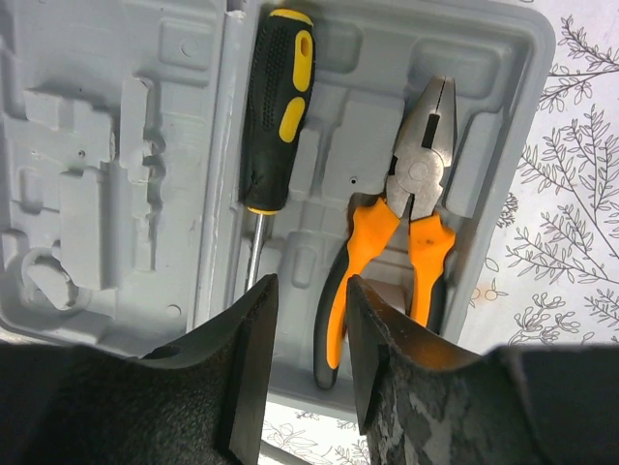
**From where the camera sits, does point (236, 151) lie nearer than point (522, 367)? Reply YES or NO.**
NO.

**Of point (459, 356) and point (354, 201), is the latter farther from the camera? Reply YES or NO.**
YES.

**Let me know the depth of point (461, 305). Roughly is fine.**
Approximately 172 mm.

**Estimate the distance from the camera to point (142, 63). Roughly is fine.**
Approximately 177 mm.

**How far back from the lens is point (214, 32)? Roughly is fine.**
Approximately 169 mm.

